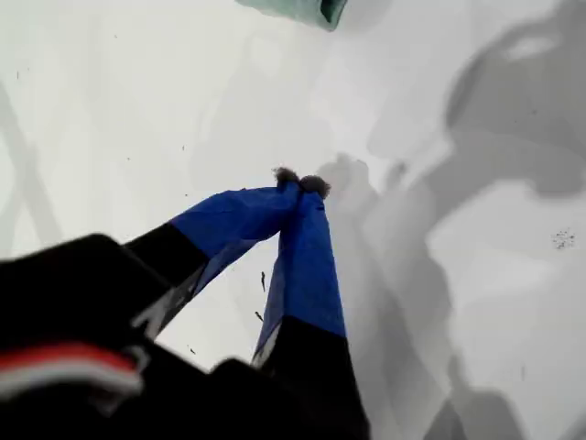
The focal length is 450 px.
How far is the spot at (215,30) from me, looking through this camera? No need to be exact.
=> 21cm
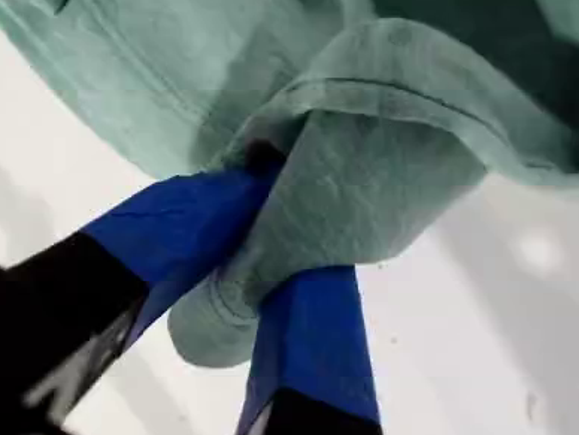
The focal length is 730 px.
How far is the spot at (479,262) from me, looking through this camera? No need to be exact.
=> 23cm
